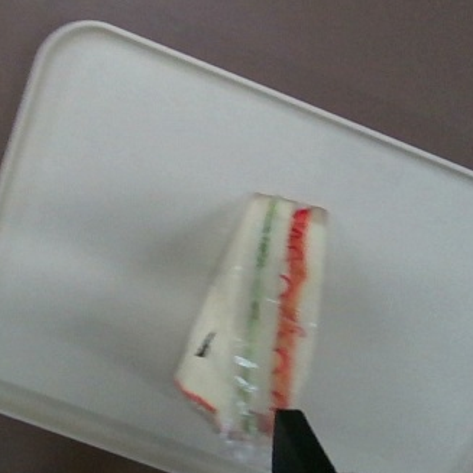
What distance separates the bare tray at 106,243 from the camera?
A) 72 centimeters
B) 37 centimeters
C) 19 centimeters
B
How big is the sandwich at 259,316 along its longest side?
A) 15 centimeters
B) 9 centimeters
A
